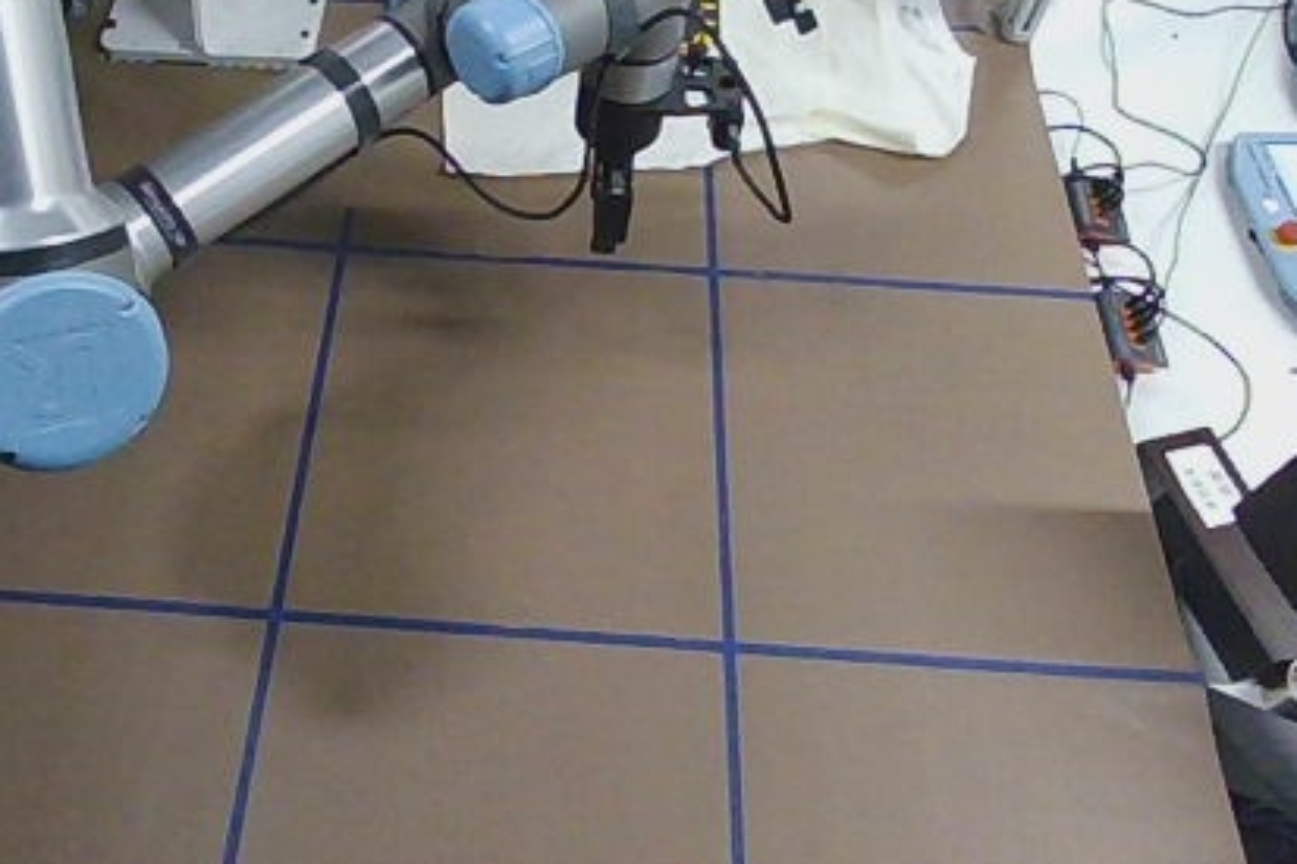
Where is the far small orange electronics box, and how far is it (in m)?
(1094, 199), 1.380 m
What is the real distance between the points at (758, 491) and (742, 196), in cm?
35.8
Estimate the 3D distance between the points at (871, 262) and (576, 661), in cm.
54.4
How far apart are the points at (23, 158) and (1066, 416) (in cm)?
98.3
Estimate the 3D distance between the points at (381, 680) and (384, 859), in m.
0.139
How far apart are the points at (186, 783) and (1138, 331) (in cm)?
107.5
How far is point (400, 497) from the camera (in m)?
1.085
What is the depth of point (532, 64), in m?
0.782
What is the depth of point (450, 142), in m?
1.334
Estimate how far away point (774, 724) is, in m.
0.967
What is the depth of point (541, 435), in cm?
112.2
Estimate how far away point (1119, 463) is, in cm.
111.2
